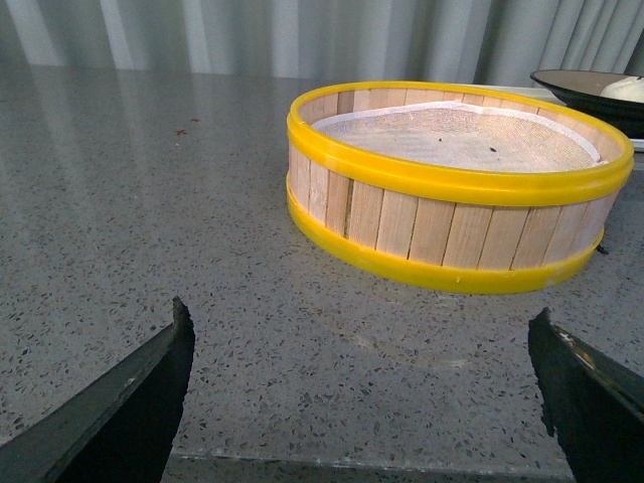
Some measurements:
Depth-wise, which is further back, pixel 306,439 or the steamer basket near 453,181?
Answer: the steamer basket near 453,181
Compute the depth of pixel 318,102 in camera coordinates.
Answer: approx. 31.7cm
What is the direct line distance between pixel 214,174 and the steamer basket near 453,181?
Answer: approx. 21.8cm
